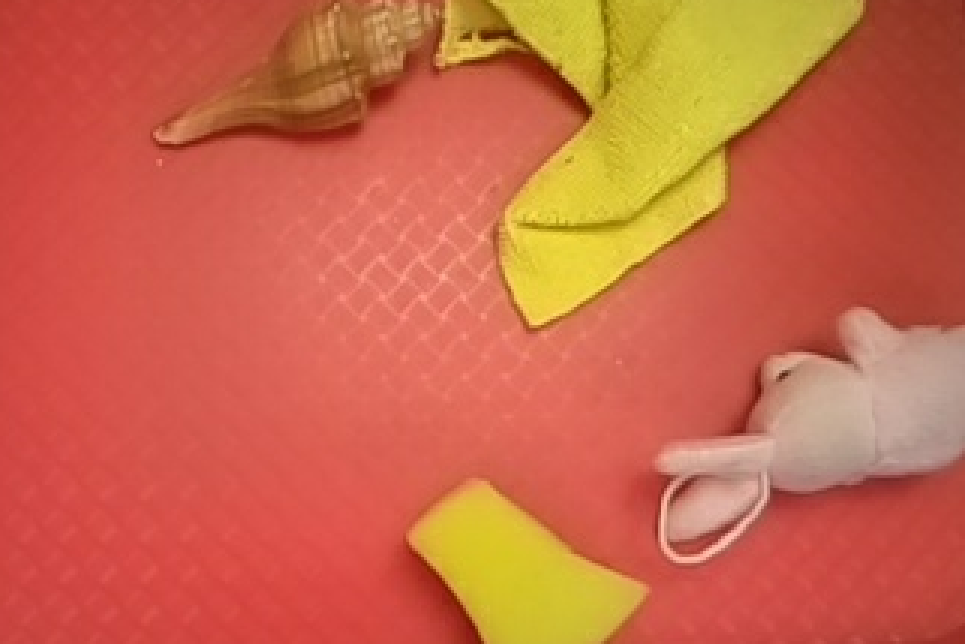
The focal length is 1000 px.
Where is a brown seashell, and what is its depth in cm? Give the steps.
Pixel: (305, 70)
Edge pixels: (274, 42), (341, 128)
Size in the image = √((341 - 274)² + (128 - 42)²) = 109 px
Real size ≈ 2.9 cm
Depth = focal length · real size / size in the image = 1000 · 2.9 / 109 = 26.6 cm
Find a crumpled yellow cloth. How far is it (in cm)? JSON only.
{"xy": [656, 70], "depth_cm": 27.5}
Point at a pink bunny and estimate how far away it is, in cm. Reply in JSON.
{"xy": [849, 422], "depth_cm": 26.6}
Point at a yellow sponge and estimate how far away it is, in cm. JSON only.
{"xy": [524, 585], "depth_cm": 26.1}
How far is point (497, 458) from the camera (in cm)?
27.9
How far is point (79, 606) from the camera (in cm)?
27.0
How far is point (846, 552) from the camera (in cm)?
28.3
